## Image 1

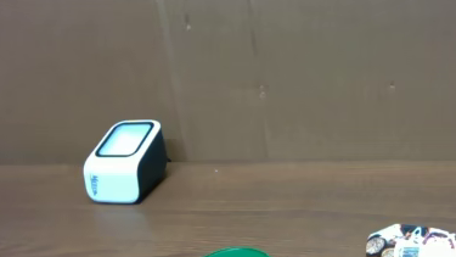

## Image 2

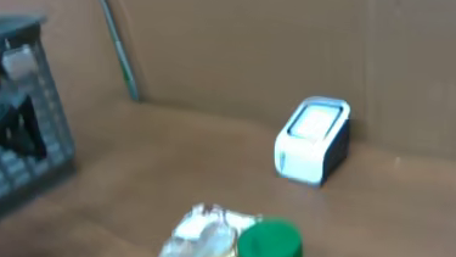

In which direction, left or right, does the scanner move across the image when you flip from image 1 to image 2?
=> right
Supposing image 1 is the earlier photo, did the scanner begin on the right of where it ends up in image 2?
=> no
